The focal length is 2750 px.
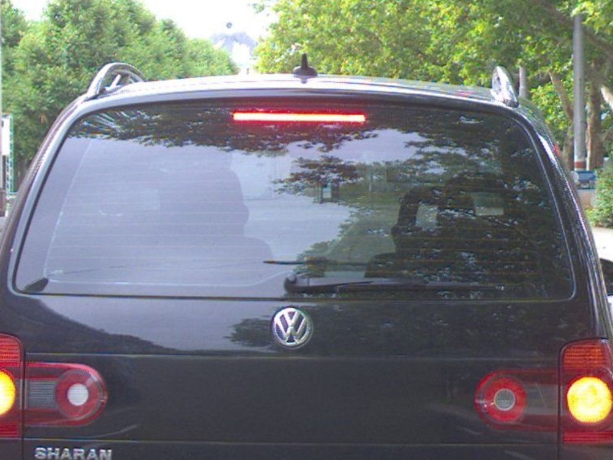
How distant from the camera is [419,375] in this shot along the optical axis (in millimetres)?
6484

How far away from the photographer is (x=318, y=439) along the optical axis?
6449mm

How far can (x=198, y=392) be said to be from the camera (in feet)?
21.5

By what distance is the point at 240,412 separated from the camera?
6.51 m

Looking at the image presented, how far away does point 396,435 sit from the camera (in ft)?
21.3

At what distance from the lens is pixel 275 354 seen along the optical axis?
6.47 meters

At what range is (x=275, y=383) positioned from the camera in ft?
21.3

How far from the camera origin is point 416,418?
21.2 feet

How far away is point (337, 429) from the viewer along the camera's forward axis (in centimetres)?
647
